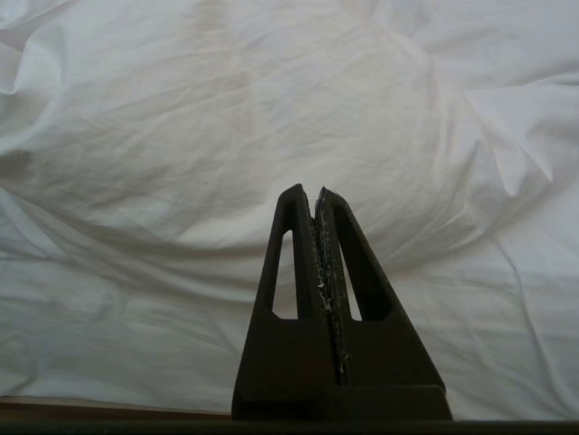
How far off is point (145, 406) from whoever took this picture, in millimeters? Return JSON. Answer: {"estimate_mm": 461}
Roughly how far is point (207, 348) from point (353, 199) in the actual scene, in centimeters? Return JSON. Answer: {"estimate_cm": 23.7}
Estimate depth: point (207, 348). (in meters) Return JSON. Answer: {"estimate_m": 0.394}
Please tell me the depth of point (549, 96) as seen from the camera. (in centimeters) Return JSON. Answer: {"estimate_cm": 35.1}
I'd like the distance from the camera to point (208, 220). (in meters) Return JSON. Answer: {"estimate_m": 0.238}
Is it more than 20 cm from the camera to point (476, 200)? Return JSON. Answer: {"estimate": true}
